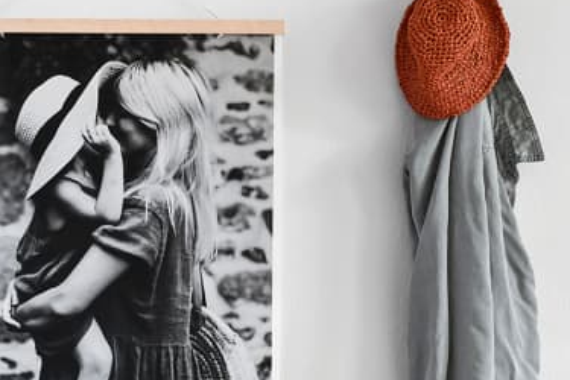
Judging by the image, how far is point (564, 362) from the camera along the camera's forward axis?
5.76ft

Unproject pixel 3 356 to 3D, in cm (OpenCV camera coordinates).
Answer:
(-53, 32, 169)

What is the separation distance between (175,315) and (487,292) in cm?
57

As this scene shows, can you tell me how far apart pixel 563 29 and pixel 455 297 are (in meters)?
0.57

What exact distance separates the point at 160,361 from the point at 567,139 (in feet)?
2.91

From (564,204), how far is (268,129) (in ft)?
1.93

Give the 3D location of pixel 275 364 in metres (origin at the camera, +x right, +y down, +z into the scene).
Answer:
(-0.02, 0.33, 1.71)

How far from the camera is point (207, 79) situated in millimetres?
1726

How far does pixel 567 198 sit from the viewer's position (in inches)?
69.9

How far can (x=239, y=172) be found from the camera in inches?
67.8

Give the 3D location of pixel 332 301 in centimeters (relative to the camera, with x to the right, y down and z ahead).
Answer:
(9, 21, 175)

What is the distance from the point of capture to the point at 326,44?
177 centimetres

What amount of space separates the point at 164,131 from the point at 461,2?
596 mm

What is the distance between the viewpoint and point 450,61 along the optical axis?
1.67 meters

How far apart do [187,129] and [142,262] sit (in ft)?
0.87

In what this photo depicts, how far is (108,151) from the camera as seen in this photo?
171cm

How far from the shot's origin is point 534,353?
1.69 meters

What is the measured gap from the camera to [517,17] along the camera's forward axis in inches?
70.5
